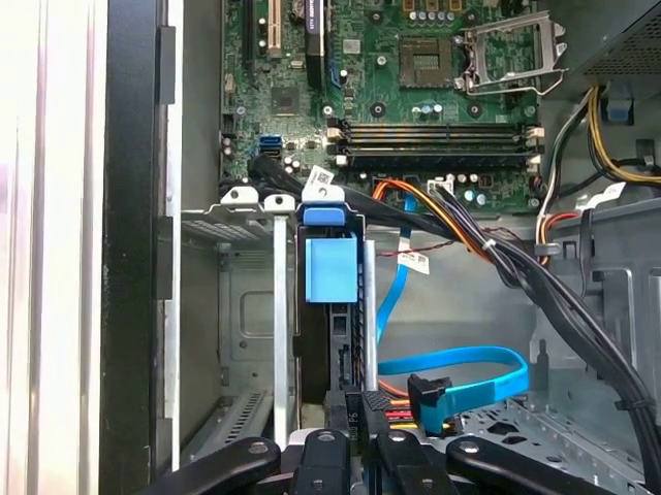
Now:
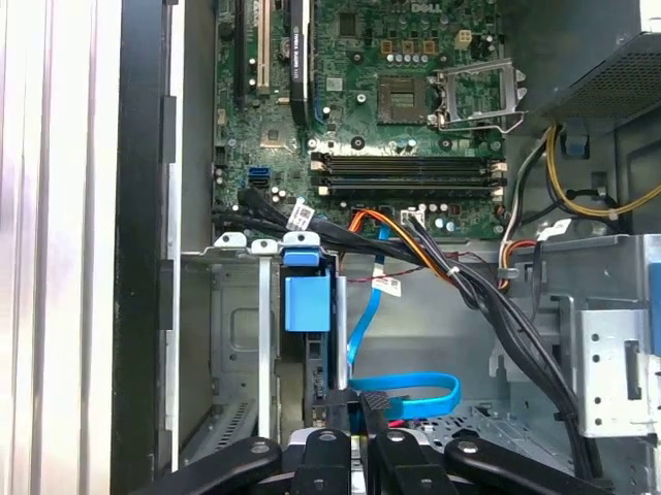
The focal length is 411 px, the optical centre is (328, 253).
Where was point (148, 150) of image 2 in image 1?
[142, 86]
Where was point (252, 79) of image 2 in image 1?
[262, 41]
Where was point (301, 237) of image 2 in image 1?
[323, 191]
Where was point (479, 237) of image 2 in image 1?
[512, 212]
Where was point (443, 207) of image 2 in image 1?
[473, 178]
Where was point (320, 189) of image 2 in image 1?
[338, 158]
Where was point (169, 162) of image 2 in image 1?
[168, 103]
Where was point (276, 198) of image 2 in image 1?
[289, 169]
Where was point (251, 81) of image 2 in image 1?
[261, 43]
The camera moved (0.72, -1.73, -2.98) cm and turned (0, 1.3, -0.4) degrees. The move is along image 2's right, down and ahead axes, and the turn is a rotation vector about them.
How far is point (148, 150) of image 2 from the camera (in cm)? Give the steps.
Same point in image 1: (142, 86)
Lens distortion: small
Without the rotation = (142, 86) rotated by (0, -1.3, 0.4) degrees = (132, 83)
Shift in y = 83 - 150 = -67 px
Pixels from centre = 83 - 253 = -170 px
Depth = (focal length * move down - pixels from centre * move ahead) / shift = (411 * (-1.73) - (-170) * (-2.98)) / (-67) = (-711.03 - 506.6) / (-67) = -1217.63 / (-67) = 18.2 cm
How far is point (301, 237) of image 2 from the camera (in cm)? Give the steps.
Same point in image 1: (323, 191)
Lens distortion: small
Without the rotation = (323, 191) rotated by (0, -1.3, 0.4) degrees = (314, 191)
Shift in y = 191 - 237 = -46 px
Pixels from centre = 191 - 253 = -62 px
Depth = (focal length * move down - pixels from centre * move ahead) / shift = (411 * (-1.73) - (-62) * (-2.98)) / (-46) = (-711.03 - 184.76) / (-46) = -895.79 / (-46) = 19.5 cm
